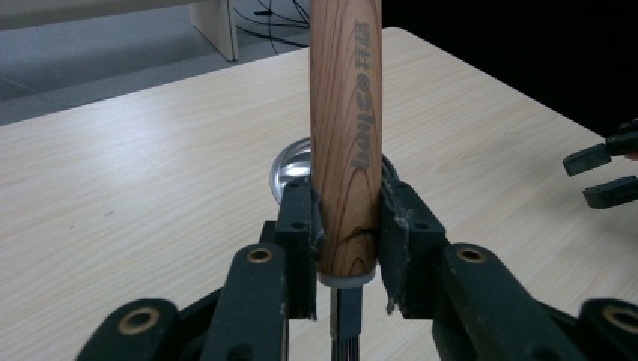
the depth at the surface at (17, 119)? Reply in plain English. The estimated depth of the surface at (17, 119) from the camera is 50.9 inches.
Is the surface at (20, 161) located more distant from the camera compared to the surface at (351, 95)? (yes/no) yes
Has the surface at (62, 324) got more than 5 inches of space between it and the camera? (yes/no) yes
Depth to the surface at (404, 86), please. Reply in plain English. The surface at (404, 86) has a depth from the camera of 21.0 inches.
